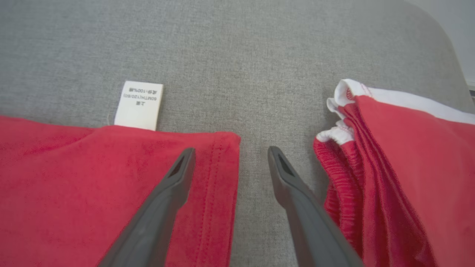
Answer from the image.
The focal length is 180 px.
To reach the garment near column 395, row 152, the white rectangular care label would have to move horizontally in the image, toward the right.
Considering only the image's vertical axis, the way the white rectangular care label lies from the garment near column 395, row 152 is up.
